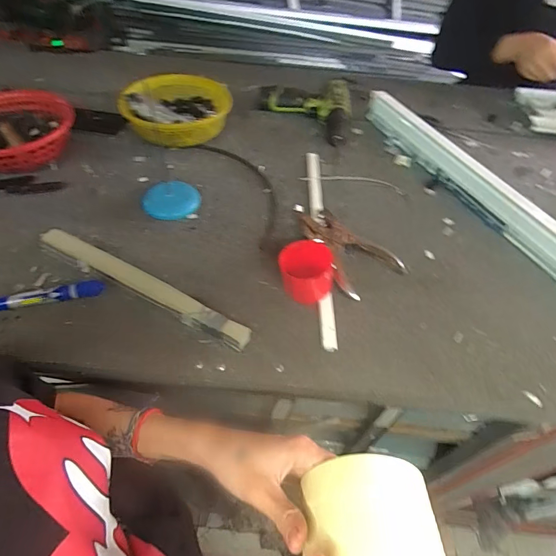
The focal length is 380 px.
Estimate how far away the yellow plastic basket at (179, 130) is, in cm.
69.3
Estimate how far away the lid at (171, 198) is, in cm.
59.4
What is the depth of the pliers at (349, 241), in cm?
55.3
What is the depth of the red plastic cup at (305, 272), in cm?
48.8
